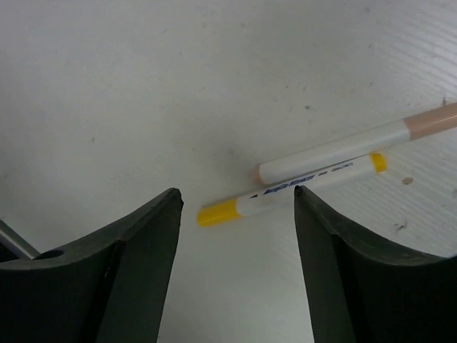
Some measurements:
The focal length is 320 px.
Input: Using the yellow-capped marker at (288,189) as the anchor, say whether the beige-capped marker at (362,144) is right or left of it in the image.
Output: Right.
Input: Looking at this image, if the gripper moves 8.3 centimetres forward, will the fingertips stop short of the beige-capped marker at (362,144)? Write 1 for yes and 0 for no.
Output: 0
